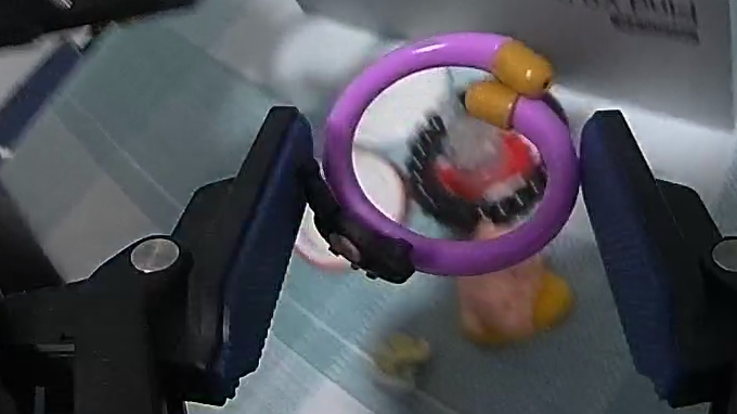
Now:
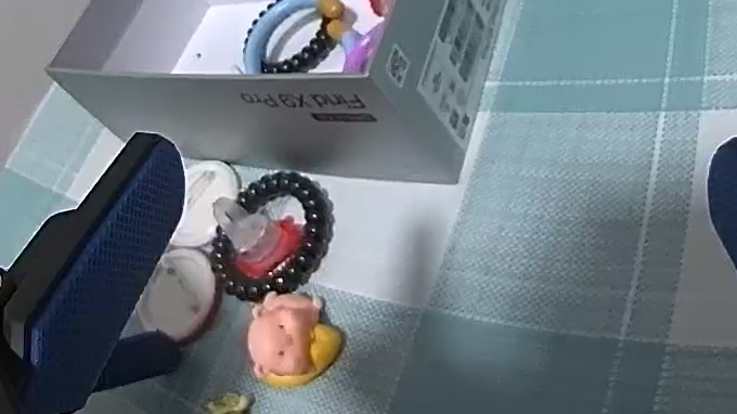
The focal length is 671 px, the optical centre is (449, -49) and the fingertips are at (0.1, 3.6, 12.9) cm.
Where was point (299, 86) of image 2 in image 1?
out of view
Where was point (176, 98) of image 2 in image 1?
out of view
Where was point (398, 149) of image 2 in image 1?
[677, 76]
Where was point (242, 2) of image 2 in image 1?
out of view
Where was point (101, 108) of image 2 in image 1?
out of view
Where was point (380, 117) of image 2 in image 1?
[704, 36]
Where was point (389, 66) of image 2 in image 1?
out of view
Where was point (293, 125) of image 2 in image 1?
[555, 22]
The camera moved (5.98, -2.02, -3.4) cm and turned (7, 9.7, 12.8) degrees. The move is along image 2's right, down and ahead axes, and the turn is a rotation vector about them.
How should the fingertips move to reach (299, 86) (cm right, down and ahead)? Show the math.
Match in image 1: out of view, so can't triangulate
Depth by eye: about 18.8 cm
Right of the camera: about -4.3 cm
Down from the camera: about 3.9 cm
Offset = (right, down, depth) - fingertips = (-4.3, 3.9, 18.8) - (0.1, 3.6, 12.9) = (-4.4, 0.3, 5.9) cm
If I closed now, would that point be between the fingertips? no
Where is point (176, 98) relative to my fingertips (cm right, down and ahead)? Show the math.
Match in image 1: out of view, so can't triangulate
Depth by eye: about 22.3 cm
Right of the camera: about -9.9 cm
Down from the camera: about 5.3 cm
Offset = (right, down, depth) - fingertips = (-9.9, 5.3, 22.3) - (0.1, 3.6, 12.9) = (-10.0, 1.7, 9.4) cm
If I closed now, would that point be between the fingertips? no
